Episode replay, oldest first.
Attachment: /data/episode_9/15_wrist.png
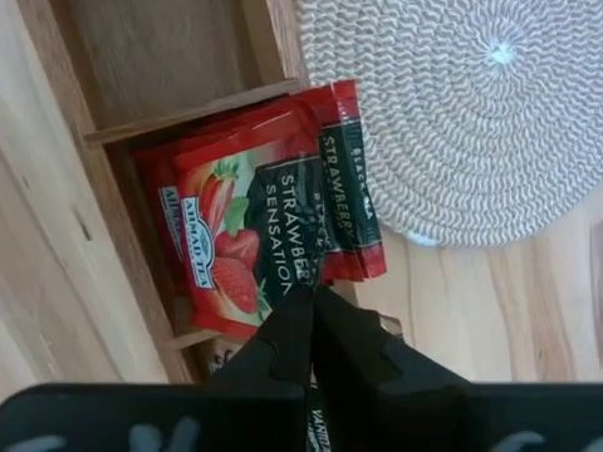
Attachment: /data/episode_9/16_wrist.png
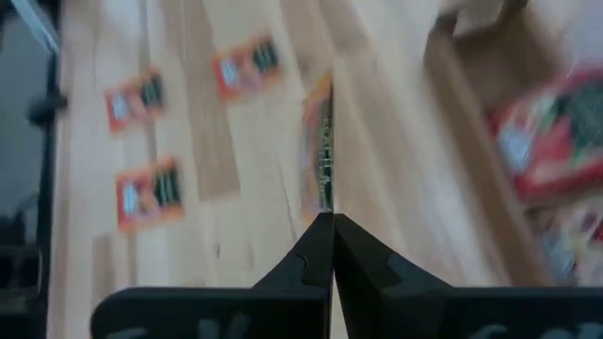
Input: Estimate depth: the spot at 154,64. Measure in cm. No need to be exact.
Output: 38
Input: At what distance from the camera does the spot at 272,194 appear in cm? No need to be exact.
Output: 29
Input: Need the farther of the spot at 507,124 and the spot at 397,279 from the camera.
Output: spot at 507,124
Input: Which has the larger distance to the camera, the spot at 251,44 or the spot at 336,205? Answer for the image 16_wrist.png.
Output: spot at 251,44
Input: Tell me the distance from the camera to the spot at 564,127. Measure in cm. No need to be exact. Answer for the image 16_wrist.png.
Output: 20
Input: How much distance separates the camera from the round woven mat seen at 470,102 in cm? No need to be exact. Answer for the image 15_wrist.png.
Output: 20
